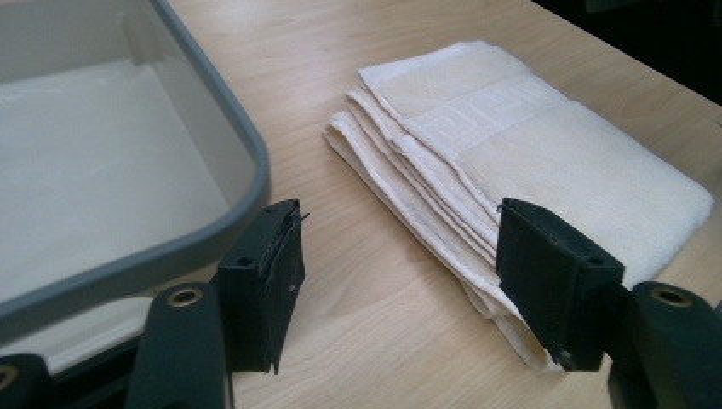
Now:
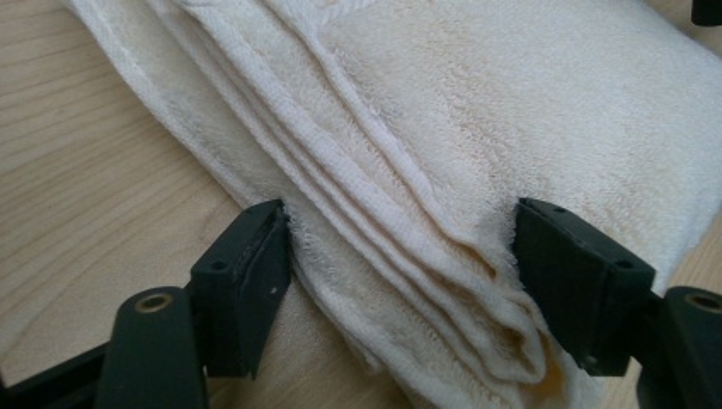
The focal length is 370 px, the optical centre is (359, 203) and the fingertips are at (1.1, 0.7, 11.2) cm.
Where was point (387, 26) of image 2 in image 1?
[485, 154]
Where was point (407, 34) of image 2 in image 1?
[497, 160]
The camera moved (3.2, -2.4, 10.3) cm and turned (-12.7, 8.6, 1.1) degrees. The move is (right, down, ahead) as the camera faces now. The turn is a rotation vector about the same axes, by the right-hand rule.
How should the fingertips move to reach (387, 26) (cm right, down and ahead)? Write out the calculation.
Same point in image 1: (485, 154)
Lens distortion: small
Corrected for the turn = (485, 154) rotated by (12.7, -8.6, -1.1) degrees = (429, 68)
Shift in x = 429 - 387 = 42 px
Pixels from centre = 429 - 359 = 70 px
Depth = (focal length * move right - pixels from centre * move ahead) / shift = (370 * 3.2 - 70 * 10.3) / 42 = (1184 - 721) / 42 = 463 / 42 = 11.0 cm
Right of the camera = (x - centre x) * depth / focal length = (387 - 359) * 11.0 / 370 = 0.8 cm
Down from the camera = (y - centre y) * depth / focal length = (26 - 203) * 11.0 / 370 = -5.3 cm
Offset = (right, down, depth) - fingertips = (0.8, -5.3, 11.0) - (1.1, 0.7, 11.2) = (-0.3, -6.0, -0.2) cm
Would closing now pinch that exact spot? no
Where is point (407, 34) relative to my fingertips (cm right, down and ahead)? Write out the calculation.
Same point in image 1: (497, 160)
Lens distortion: small
Corrected for the turn = (497, 160) rotated by (12.7, -8.6, -1.1) degrees = (440, 75)
Shift in y = 75 - 34 = 41 px
Pixels from centre = 75 - 203 = -128 px
Depth = (focal length * move down - pixels from centre * move ahead) / shift = (370 * (-2.4) - (-128) * 10.3) / 41 = (-888 - (-1318.4)) / 41 = 430.4 / 41 = 10.5 cm
Right of the camera = (x - centre x) * depth / focal length = (407 - 359) * 10.5 / 370 = 1.4 cm
Down from the camera = (y - centre y) * depth / focal length = (34 - 203) * 10.5 / 370 = -4.8 cm
Offset = (right, down, depth) - fingertips = (1.4, -4.8, 10.5) - (1.1, 0.7, 11.2) = (0.3, -5.5, -0.7) cm
Would closing now pinch that exact spot? no
